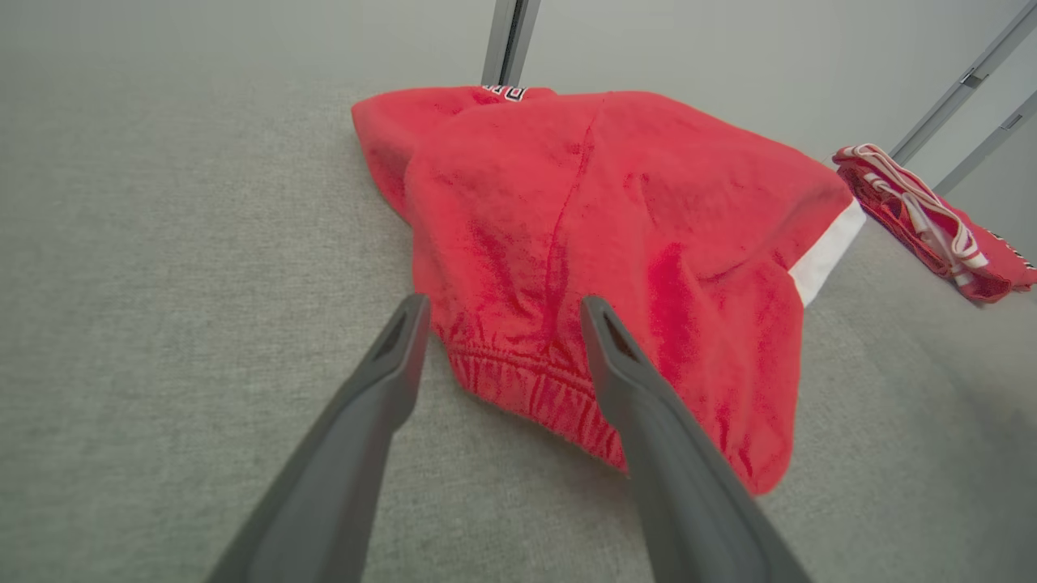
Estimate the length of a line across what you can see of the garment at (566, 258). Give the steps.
Real span: about 20.1 cm
Edges: (391, 204), (801, 332)
Apparent span = sqrt((801 - 391)^2 + (332 - 204)^2) = 430 px
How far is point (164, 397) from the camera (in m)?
0.12
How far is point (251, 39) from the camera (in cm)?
50.7
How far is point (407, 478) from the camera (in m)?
0.12
